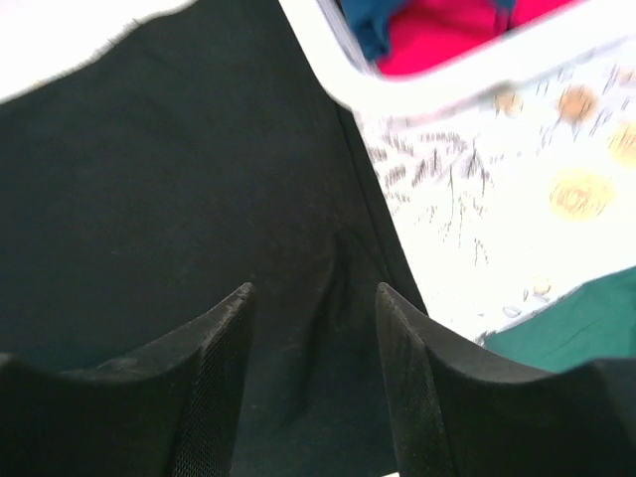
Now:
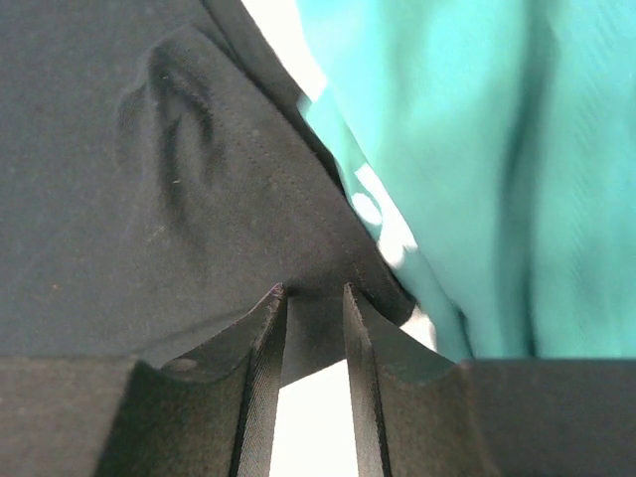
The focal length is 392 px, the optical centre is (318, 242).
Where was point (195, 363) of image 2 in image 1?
on the gripper
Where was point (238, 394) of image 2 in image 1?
on the gripper
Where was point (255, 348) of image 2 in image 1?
on the gripper
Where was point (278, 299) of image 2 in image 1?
on the gripper
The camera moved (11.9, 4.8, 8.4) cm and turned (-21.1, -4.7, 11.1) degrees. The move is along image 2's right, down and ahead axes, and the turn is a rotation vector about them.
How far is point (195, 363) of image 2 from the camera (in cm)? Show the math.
Same point in image 1: it moves with the camera, so can't triangulate
Depth: about 7.5 cm
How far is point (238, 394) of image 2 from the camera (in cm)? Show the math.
Same point in image 1: it moves with the camera, so can't triangulate
Depth: about 6.2 cm
